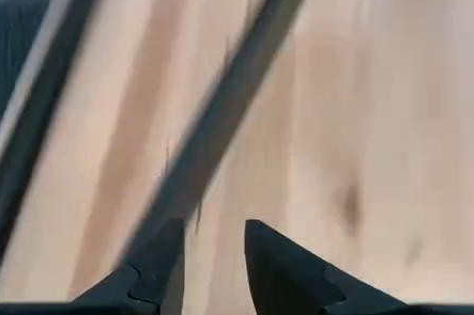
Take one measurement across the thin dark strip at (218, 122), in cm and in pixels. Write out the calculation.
Real size: about 2.9 cm
Endpoints: (202, 113), (235, 131)
Size in pixels = sqrt((235 - 202)^2 + (131 - 113)^2) = 38 px
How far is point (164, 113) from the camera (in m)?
0.267
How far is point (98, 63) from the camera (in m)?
0.301
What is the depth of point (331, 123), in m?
0.243
